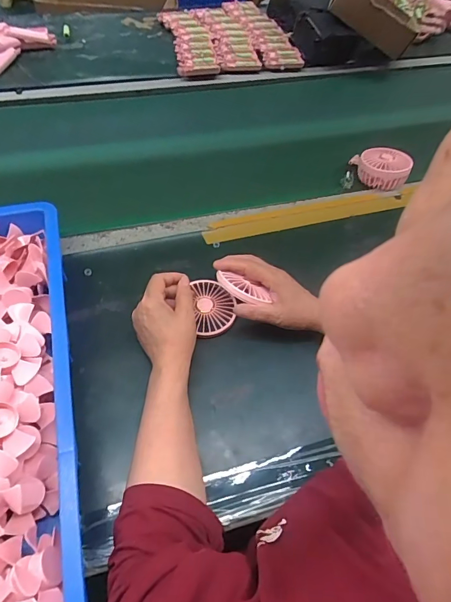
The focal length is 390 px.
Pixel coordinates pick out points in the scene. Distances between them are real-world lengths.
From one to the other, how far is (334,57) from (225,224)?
0.599 metres

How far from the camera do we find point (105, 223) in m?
0.736

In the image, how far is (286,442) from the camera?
46.2 centimetres

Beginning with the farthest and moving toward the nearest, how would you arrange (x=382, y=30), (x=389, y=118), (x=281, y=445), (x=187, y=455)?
1. (x=382, y=30)
2. (x=389, y=118)
3. (x=281, y=445)
4. (x=187, y=455)

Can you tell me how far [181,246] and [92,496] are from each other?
13.81 inches

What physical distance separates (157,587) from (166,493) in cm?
8.8

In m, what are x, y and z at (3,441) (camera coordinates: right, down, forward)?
(-0.205, 0.130, 0.361)

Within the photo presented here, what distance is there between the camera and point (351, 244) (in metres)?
0.628

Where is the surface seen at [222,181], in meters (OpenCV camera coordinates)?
(-0.005, -0.226, 0.743)

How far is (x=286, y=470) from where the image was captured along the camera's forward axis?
0.441 m

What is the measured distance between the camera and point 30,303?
467 millimetres

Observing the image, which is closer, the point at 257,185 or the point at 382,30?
the point at 257,185

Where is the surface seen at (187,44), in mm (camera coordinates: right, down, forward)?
(-93, -628, 958)

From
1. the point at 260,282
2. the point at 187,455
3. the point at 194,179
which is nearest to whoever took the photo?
the point at 187,455

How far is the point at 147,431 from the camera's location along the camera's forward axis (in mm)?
407

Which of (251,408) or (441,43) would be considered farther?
(441,43)

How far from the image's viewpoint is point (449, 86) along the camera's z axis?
3.313 feet

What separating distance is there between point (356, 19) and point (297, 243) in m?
0.712

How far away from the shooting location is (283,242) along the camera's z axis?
0.628 meters

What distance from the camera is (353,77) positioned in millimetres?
943

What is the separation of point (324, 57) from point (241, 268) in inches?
27.86

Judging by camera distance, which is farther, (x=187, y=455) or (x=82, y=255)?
(x=82, y=255)

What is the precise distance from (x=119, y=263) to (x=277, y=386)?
28.6 centimetres
